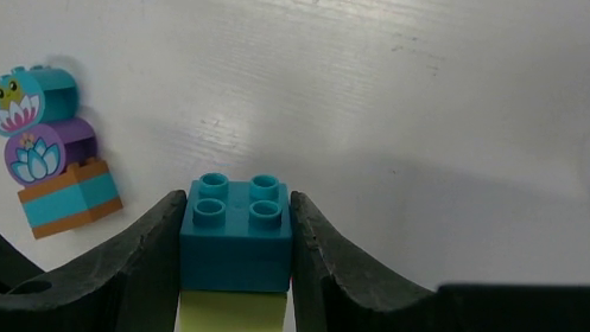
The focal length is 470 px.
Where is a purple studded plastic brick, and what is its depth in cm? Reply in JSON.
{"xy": [38, 153], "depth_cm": 32.1}
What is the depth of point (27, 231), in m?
0.393
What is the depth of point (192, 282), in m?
0.130
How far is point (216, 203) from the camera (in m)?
0.134
